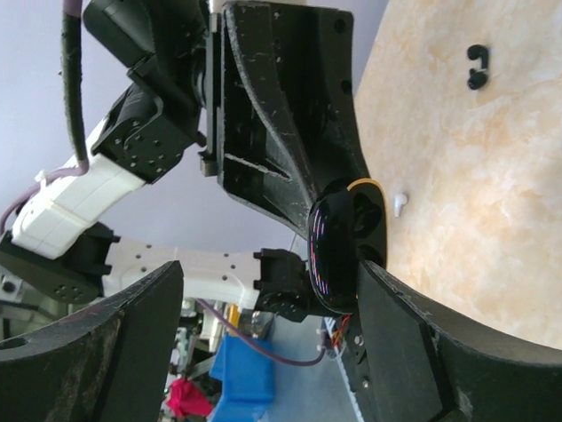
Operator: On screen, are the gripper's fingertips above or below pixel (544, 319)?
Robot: above
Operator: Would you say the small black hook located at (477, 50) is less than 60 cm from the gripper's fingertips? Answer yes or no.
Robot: yes
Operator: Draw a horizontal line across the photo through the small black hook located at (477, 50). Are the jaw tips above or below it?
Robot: below
